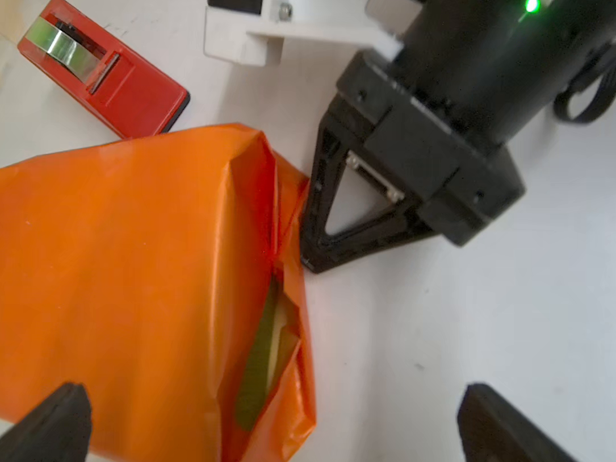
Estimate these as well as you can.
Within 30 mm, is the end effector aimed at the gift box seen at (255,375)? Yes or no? no
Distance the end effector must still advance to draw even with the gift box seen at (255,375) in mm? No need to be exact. approximately 56 mm
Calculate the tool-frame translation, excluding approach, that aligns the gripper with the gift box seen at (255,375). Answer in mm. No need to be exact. left by 8 mm, down by 58 mm
